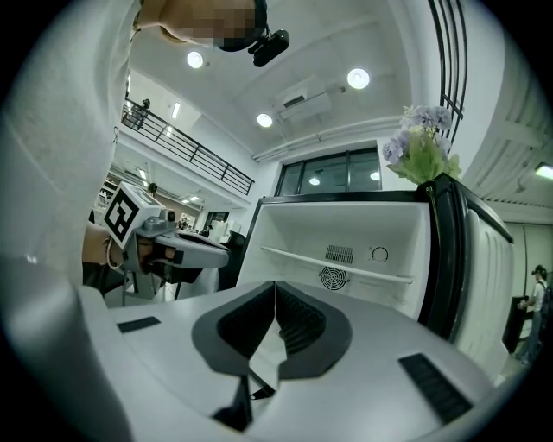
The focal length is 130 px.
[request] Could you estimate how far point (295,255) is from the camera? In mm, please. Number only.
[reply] 305
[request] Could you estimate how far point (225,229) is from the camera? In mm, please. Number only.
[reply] 4881
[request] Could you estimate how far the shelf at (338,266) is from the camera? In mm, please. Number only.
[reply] 236
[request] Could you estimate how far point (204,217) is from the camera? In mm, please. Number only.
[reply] 6105
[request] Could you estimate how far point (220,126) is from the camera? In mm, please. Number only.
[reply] 4035
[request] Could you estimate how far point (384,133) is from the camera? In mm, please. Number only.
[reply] 2573
